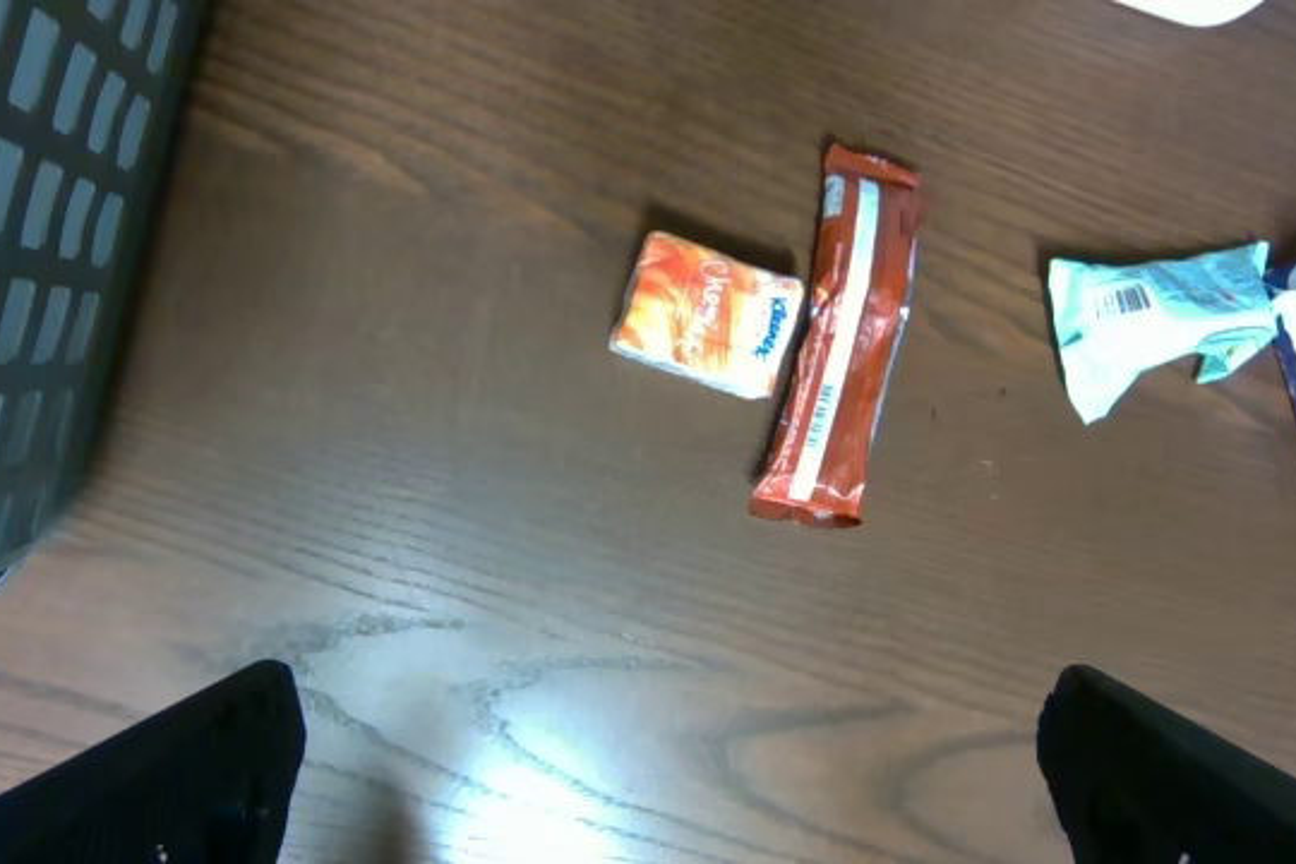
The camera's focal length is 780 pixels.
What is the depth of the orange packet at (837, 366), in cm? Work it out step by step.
Actual size ≈ 17.2 cm
Endpoints: (804, 523), (883, 160)
Size in the image = √((883 - 804)² + (523 - 160)²) = 371 px
Distance = focal length · actual size / size in the image = 780 · 17.2 / 371 = 36.2 cm
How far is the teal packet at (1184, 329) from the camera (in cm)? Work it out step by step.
Actual size ≈ 9.8 cm
Endpoints: (1059, 342), (1274, 321)
Size in the image = √((1274 - 1059)² + (342 - 321)²) = 216 px
Distance = focal length · actual size / size in the image = 780 · 9.8 / 216 = 35.4 cm
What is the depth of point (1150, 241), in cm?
39.3
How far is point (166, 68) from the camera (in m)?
0.307
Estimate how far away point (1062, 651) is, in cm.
40.0
